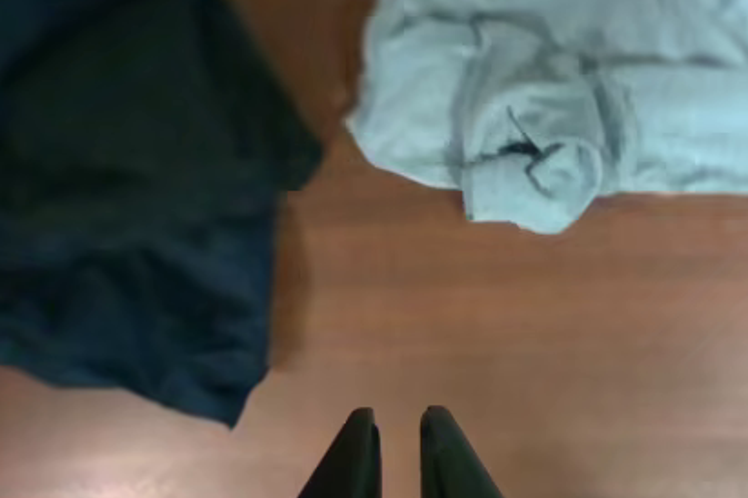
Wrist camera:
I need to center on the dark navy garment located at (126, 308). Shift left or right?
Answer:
Compared with the jaws, the dark navy garment located at (126, 308) is off to the left.
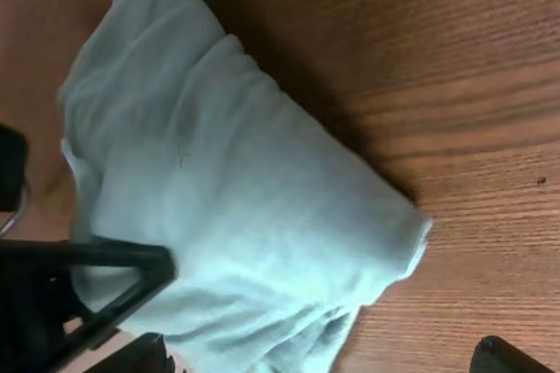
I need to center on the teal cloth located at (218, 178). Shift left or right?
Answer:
Compared with the jaws, the teal cloth located at (218, 178) is off to the left.
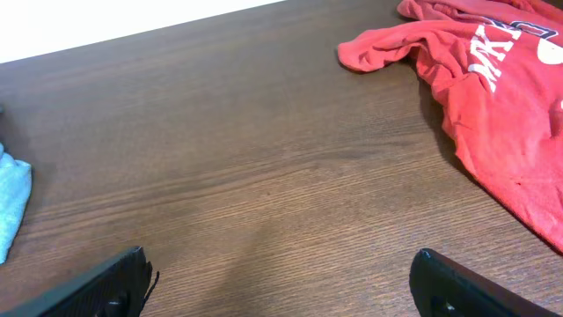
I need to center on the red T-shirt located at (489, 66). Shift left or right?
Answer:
Compared with the jaws, the red T-shirt located at (489, 66) is off to the right.
